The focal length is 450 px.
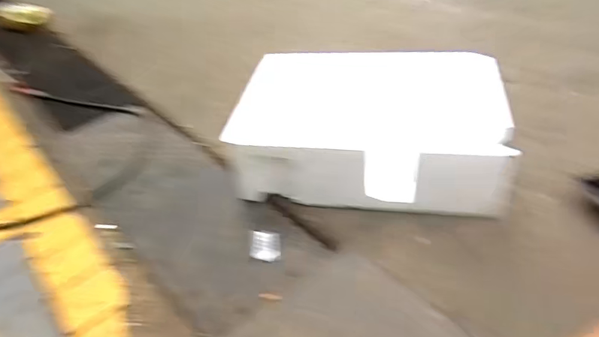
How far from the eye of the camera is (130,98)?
2225 mm

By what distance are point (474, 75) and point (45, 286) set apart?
4.367 feet

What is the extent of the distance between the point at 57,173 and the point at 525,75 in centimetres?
187.3

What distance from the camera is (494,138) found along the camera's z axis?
3.785 ft

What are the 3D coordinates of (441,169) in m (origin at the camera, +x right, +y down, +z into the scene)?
(0.351, 0.004, 1.105)

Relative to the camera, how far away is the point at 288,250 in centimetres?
116.1

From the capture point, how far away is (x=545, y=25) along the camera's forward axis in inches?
82.16

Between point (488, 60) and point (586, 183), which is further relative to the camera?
point (488, 60)

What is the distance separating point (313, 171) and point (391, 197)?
223 mm

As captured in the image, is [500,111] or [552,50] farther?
[552,50]

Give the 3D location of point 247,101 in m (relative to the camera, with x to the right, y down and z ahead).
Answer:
(-0.159, -0.203, 1.359)

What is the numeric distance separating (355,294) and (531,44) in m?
1.63

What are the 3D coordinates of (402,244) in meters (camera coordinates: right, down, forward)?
(0.268, 0.197, 1.160)

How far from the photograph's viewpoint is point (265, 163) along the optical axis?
127.8cm

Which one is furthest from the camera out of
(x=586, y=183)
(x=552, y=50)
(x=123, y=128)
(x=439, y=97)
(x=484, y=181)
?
(x=552, y=50)

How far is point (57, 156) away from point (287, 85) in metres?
0.84

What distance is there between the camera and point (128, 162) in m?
1.52

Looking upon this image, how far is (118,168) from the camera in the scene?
1508mm

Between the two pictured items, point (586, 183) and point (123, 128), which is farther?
point (123, 128)

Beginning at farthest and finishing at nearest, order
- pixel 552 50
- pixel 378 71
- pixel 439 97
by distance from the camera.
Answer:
pixel 552 50
pixel 378 71
pixel 439 97

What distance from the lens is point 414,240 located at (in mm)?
1155

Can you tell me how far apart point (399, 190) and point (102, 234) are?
0.87 metres

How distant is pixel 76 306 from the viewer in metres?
1.11
